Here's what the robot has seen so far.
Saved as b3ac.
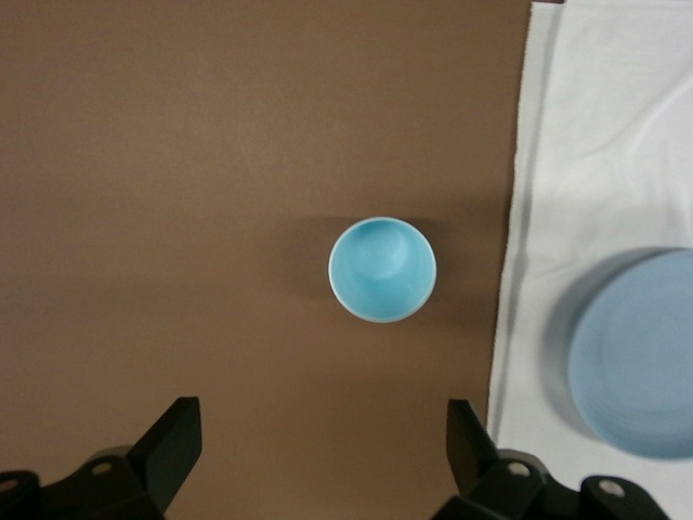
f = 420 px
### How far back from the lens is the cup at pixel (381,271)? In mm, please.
374

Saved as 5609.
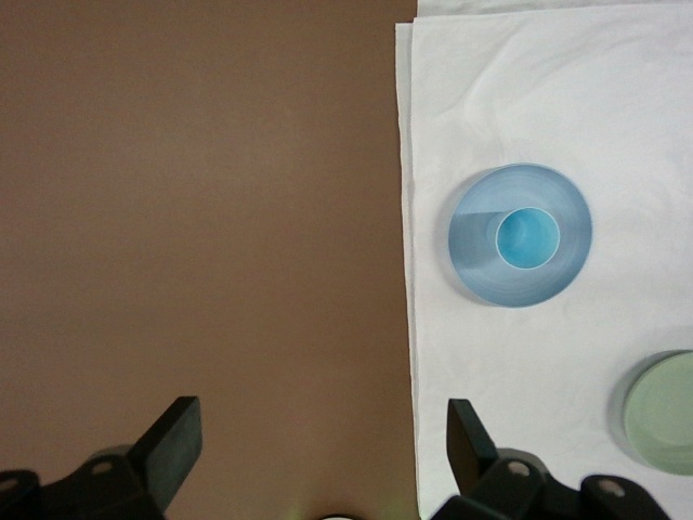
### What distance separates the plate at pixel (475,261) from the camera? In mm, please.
592

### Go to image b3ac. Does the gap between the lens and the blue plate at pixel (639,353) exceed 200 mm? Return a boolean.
true

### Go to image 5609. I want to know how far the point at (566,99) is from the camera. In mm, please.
557

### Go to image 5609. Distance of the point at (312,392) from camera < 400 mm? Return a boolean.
false

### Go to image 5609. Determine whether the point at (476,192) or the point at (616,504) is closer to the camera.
point at (616,504)

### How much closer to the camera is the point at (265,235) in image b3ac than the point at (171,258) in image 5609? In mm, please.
235

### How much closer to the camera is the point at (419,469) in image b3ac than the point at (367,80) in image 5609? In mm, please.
142

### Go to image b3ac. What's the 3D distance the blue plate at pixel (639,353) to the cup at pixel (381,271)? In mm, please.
249

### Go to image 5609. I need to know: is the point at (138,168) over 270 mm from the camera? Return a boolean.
true

